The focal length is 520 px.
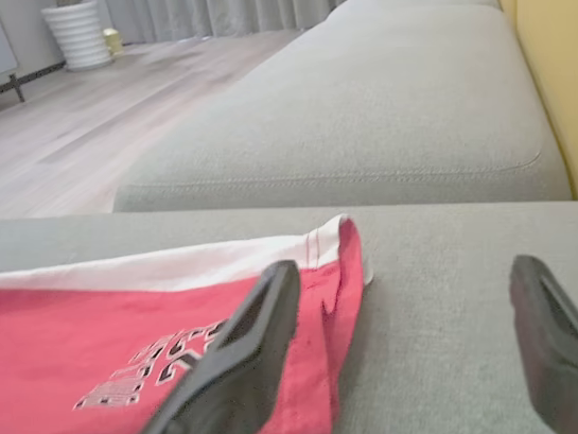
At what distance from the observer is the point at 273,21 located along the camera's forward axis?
12.762ft

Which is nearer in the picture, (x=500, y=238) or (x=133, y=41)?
(x=500, y=238)

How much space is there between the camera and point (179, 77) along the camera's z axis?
2942 millimetres

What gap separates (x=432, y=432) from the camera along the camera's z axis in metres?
0.21

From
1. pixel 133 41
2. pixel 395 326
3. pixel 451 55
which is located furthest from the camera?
pixel 133 41

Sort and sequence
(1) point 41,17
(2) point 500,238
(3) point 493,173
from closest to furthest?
(2) point 500,238 → (3) point 493,173 → (1) point 41,17

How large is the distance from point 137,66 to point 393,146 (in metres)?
3.10

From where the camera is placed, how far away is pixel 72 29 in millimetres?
3480

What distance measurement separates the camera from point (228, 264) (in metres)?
0.31

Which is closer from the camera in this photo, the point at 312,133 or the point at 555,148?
the point at 555,148

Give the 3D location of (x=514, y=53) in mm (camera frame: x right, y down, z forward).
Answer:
(424, -312, 936)

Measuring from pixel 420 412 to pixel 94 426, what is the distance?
12.6 centimetres

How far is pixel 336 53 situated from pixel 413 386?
0.82 metres

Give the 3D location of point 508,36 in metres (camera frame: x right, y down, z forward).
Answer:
(0.460, -0.385, 1.049)

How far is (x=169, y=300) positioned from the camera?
299 mm

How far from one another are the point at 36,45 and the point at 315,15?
1.74 meters

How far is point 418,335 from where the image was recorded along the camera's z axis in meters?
0.26

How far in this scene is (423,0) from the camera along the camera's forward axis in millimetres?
1593

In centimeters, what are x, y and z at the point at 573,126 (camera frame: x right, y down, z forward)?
(33.1, -10.8, 56.5)

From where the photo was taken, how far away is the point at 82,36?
11.504 ft

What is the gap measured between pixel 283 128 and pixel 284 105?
7.3 centimetres

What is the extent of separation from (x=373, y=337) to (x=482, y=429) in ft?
0.25

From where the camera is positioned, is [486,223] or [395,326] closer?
[395,326]
